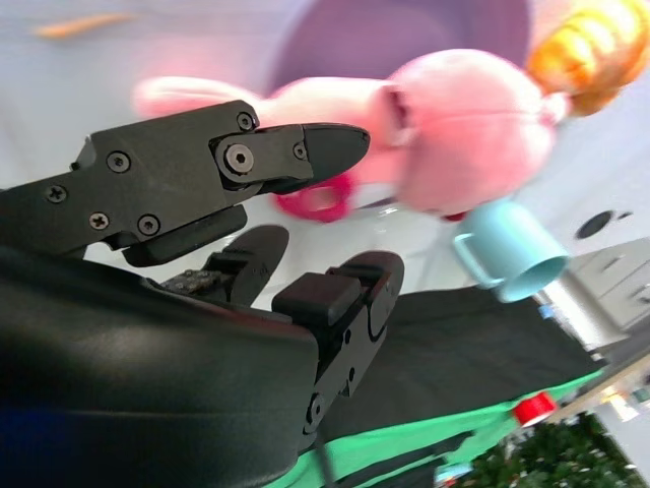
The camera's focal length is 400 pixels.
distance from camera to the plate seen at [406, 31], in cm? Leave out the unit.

26.3

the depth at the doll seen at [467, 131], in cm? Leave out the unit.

20.7

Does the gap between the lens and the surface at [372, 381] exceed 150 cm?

no

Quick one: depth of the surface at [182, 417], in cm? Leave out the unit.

6.3

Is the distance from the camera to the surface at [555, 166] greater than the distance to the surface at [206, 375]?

yes

